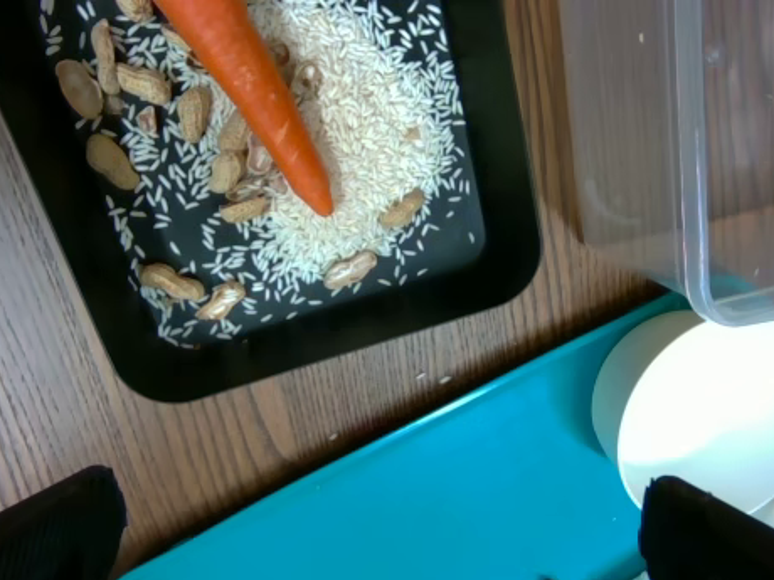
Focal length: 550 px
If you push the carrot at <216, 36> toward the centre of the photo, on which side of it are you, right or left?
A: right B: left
B: left
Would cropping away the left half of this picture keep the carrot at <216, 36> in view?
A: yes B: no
B: no
